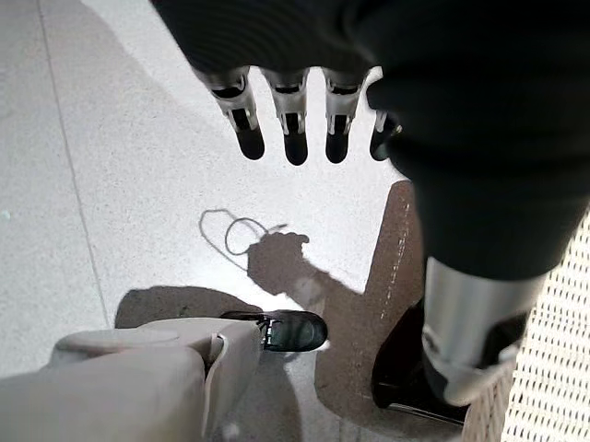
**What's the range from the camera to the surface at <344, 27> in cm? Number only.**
6.2

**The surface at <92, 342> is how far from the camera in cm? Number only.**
20.6

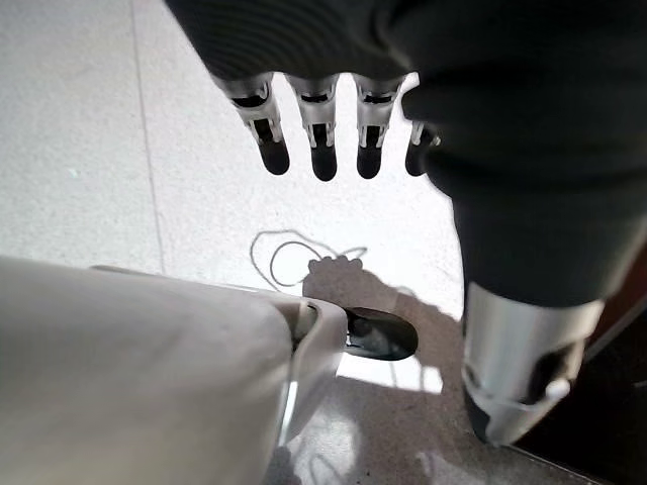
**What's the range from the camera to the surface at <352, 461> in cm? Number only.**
44.5

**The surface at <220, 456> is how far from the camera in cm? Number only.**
11.0

